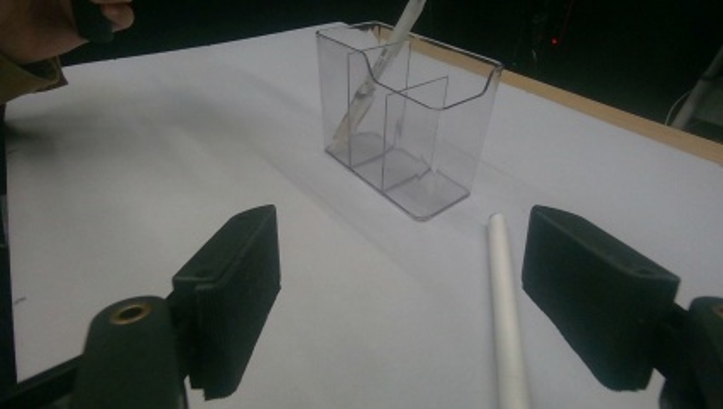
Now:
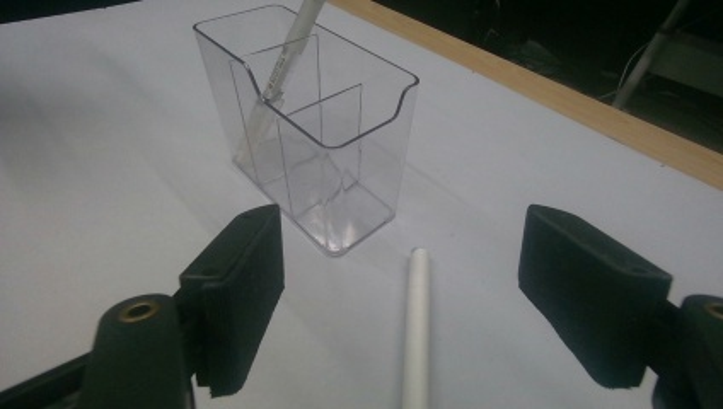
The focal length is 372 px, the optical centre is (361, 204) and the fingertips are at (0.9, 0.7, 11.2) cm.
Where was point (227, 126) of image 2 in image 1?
[328, 118]
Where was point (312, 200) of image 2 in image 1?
[400, 178]
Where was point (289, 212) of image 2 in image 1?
[378, 187]
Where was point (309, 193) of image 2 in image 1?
[397, 172]
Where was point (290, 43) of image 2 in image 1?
[390, 45]
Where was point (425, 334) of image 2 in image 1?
[510, 280]
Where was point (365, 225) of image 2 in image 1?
[446, 199]
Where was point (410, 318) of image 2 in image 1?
[495, 266]
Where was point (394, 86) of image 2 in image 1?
[479, 74]
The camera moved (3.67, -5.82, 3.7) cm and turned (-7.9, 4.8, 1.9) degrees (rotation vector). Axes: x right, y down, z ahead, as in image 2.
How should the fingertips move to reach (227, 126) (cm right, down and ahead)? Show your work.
Match in image 1: (328, 118)
Lens distortion: small
Corrected for the turn = (328, 118) rotated by (7.9, -4.8, -1.9) degrees = (290, 62)
Parallax in y = 62 - 126 = -64 px
Pixels from centre = 62 - 204 = -142 px
Depth = (focal length * move down - pixels from centre * move ahead) / parallax = (372 * (-5.82) - (-142) * 3.7) / (-64) = (-2165.04 - (-525.4)) / (-64) = -1639.64 / (-64) = 25.6 cm
Right of the camera = (x - centre x) * depth / focal length = (227 - 361) * 25.6 / 372 = -9.2 cm
Down from the camera = (y - centre y) * depth / focal length = (126 - 204) * 25.6 / 372 = -5.4 cm
From the fingertips = (right, down, depth) - fingertips = (-9.2, -5.4, 25.6) - (0.9, 0.7, 11.2) = (-10.1, -6.1, 14.4) cm
Is that point where the fingertips would close? no
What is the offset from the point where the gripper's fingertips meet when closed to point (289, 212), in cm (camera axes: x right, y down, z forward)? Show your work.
Match in image 1: (378, 187)
Lens distortion: small
Corrected for the turn = (378, 187) rotated by (7.9, -4.8, -1.9) degrees = (345, 135)
Parallax in y = 135 - 212 = -77 px
Pixels from centre = 135 - 204 = -69 px
Depth = (focal length * move down - pixels from centre * move ahead) / parallax = (372 * (-5.82) - (-69) * 3.7) / (-77) = (-2165.04 - (-255.3)) / (-77) = -1909.74 / (-77) = 24.8 cm
Right of the camera = (x - centre x) * depth / focal length = (289 - 361) * 24.8 / 372 = -4.8 cm
Down from the camera = (y - centre y) * depth / focal length = (212 - 204) * 24.8 / 372 = 0.5 cm
From the fingertips = (right, down, depth) - fingertips = (-4.8, 0.5, 24.8) - (0.9, 0.7, 11.2) = (-5.7, -0.2, 13.6) cm
Is that point where the fingertips would close? no
